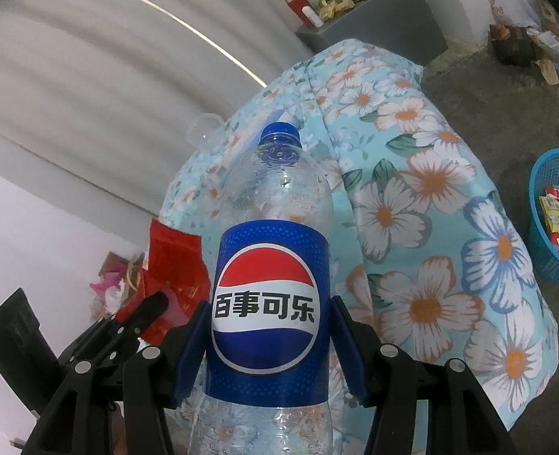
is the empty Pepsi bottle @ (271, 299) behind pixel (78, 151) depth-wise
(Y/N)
N

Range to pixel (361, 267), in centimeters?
17.2 cm

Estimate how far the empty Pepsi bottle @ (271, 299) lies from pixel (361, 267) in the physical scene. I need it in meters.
0.104 m

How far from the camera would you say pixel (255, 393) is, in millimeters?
75 mm

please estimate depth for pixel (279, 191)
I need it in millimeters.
117 mm

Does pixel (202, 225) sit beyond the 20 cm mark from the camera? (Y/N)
Y

